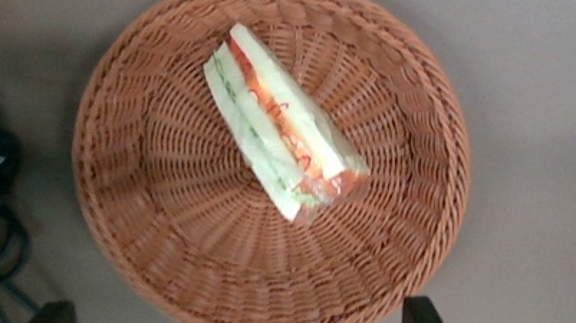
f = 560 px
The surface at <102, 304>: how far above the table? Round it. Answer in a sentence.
Its height is 0 centimeters.
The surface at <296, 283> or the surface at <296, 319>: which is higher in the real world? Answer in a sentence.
It's the surface at <296, 319>.
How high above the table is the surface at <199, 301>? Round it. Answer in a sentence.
Its height is 4 centimeters.
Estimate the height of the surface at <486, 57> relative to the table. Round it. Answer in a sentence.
Its height is 0 centimeters.
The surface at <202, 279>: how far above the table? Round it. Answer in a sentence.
Its height is 3 centimeters.
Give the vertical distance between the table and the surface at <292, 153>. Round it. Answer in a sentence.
It's 12 centimeters up.
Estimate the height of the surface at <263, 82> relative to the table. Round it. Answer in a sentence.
It's 8 centimeters up.
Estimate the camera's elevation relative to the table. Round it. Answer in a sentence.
It's 44 centimeters up.
